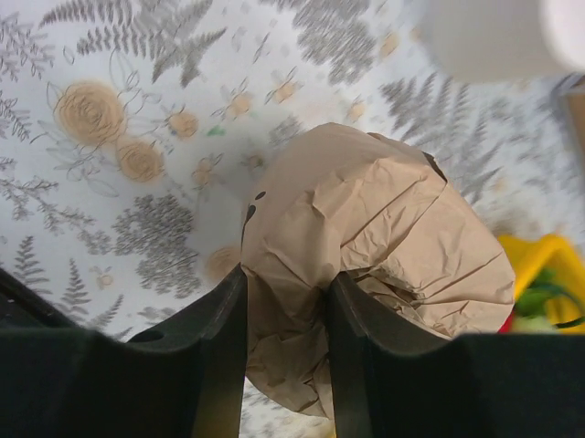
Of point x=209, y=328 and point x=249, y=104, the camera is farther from point x=249, y=104.
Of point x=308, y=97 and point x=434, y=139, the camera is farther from point x=434, y=139.
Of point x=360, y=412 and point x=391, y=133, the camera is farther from point x=391, y=133.
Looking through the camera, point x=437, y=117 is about 12.5in away.
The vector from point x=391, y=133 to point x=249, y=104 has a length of 4.9in.
